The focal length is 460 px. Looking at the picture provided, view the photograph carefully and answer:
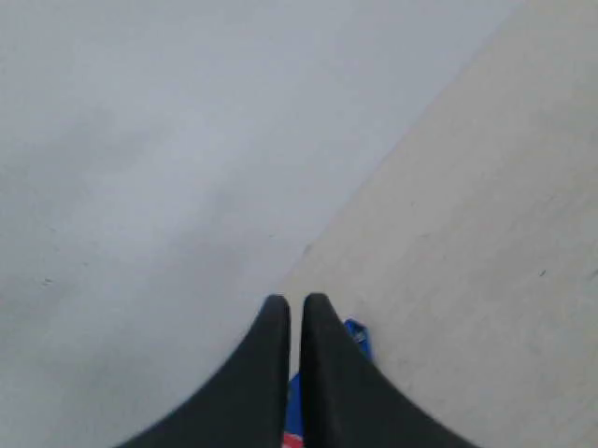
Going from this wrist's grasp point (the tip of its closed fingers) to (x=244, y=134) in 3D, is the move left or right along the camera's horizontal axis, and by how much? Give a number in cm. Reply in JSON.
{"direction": "left", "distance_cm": 7.5}

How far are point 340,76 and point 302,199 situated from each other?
0.631 ft

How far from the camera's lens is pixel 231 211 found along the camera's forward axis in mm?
705

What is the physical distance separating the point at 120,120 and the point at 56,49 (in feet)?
0.36

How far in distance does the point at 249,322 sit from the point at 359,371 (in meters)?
0.75

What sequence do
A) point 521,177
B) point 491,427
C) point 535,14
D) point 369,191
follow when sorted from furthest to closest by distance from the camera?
point 369,191 → point 535,14 → point 521,177 → point 491,427

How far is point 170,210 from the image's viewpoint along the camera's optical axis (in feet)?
2.29

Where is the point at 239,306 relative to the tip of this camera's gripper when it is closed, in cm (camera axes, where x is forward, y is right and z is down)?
(67.0, -9.9, 14.2)

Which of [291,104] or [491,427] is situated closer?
[491,427]

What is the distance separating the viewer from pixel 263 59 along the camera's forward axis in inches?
23.69

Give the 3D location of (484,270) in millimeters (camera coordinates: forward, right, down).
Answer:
(387, 156, 54)

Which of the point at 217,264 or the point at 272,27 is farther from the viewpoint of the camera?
the point at 217,264

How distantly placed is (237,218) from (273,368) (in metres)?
0.64

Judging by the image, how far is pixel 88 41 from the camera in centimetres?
57.3

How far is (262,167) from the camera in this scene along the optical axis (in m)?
0.68

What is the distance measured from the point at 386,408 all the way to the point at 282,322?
0.113 ft

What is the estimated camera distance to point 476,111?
1.773 ft

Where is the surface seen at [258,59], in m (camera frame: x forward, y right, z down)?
(0.601, -0.051, -0.190)

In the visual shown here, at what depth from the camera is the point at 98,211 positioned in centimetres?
68.9

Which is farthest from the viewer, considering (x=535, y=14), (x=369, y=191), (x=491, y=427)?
(x=369, y=191)

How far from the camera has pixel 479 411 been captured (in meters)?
0.32

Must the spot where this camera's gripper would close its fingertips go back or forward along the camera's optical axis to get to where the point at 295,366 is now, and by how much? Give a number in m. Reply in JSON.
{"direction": "back", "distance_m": 0.022}

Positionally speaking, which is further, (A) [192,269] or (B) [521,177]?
(A) [192,269]

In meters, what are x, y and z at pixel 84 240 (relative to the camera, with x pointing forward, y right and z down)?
(0.711, -0.327, 0.054)

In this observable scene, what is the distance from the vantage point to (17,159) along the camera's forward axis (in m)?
0.64

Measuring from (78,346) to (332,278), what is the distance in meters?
0.49

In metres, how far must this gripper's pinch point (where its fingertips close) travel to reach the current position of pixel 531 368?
0.25
